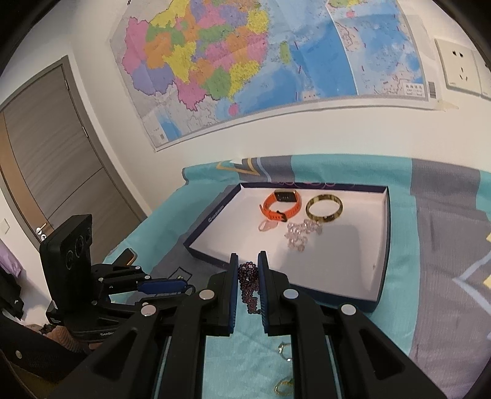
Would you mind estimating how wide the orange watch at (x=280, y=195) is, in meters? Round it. About 0.07 meters, judging by the image.
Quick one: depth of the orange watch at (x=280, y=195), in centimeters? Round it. I'd estimate 34 centimeters.
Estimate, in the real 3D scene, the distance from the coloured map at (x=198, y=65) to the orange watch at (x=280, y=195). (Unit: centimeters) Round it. 38 centimeters
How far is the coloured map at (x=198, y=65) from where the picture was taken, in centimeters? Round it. Roughly 35 centimeters from the viewpoint.
